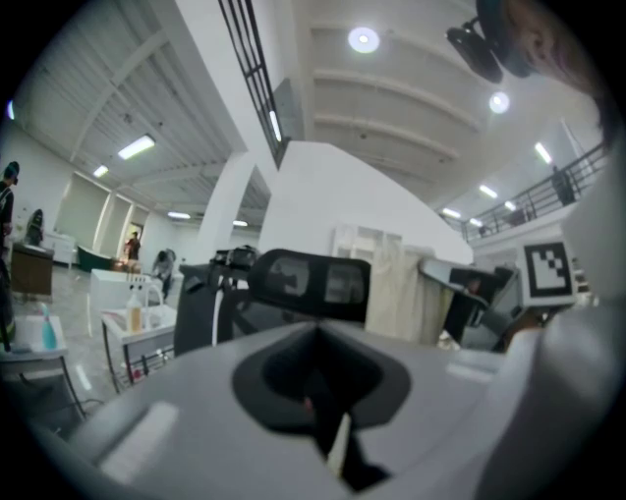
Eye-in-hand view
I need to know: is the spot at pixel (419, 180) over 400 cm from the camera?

yes

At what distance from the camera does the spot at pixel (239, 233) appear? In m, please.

4.256 m

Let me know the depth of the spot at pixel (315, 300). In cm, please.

38.9 cm

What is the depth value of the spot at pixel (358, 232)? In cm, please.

211.2 cm

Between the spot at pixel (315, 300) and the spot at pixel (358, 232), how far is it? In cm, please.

188.7 cm

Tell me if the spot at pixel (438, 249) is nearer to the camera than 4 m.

yes

